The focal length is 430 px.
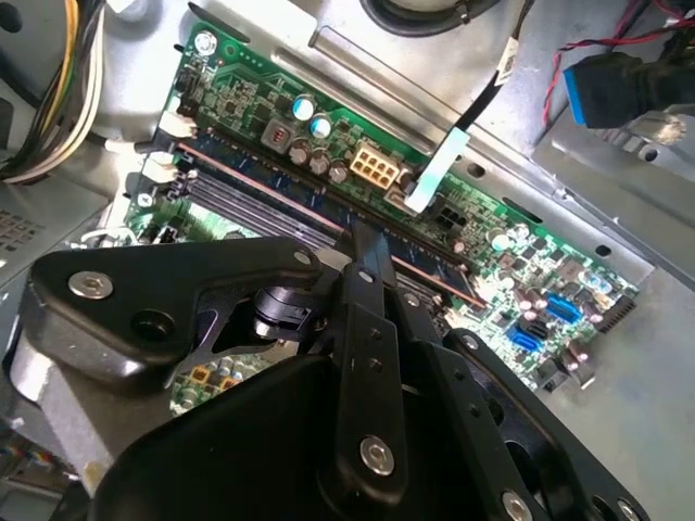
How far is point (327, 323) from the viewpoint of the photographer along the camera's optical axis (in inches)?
4.10

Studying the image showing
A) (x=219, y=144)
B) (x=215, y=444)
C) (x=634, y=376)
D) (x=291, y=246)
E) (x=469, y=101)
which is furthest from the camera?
(x=634, y=376)

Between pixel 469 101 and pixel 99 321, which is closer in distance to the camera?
pixel 99 321

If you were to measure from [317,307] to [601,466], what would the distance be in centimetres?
7.1

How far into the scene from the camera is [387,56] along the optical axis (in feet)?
0.589

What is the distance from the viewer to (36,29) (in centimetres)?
16.8

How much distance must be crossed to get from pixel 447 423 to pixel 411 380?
0.019 meters

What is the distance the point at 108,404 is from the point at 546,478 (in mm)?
84

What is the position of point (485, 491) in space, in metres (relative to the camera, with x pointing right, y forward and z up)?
(0.021, 0.064, -0.035)

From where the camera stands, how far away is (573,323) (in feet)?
0.764

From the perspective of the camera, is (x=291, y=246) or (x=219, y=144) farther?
(x=219, y=144)

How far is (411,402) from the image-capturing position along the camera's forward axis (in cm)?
8.8

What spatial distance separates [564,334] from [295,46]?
7.92 inches

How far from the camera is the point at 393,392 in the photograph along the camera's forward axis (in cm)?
7.7

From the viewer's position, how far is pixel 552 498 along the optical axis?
0.083 meters

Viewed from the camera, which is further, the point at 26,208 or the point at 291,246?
the point at 26,208

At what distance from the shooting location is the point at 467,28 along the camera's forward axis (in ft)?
0.573

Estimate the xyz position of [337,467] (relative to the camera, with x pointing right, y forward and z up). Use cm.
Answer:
(-0.1, 5.9, -2.9)

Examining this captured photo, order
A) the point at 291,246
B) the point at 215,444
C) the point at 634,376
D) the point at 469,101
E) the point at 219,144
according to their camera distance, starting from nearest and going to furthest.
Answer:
the point at 215,444, the point at 291,246, the point at 219,144, the point at 469,101, the point at 634,376

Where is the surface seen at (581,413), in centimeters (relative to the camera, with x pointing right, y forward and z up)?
(12.6, 22.8, -8.2)

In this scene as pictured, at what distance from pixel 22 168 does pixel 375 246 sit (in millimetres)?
146

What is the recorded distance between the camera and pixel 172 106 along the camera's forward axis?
17.0 cm

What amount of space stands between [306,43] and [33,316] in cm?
14.4
